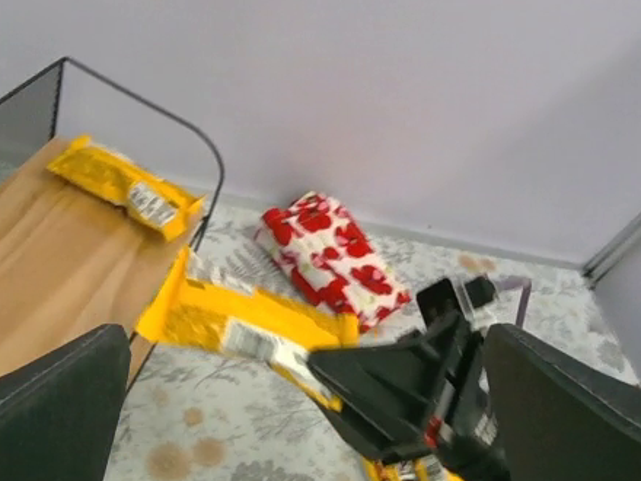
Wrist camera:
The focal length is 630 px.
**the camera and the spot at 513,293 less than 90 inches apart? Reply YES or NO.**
YES

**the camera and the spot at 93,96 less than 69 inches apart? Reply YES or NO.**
YES

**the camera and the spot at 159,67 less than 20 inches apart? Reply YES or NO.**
NO

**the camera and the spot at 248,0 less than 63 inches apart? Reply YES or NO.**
YES

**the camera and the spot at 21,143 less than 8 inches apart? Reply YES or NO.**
NO

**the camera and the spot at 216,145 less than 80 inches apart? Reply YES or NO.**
YES

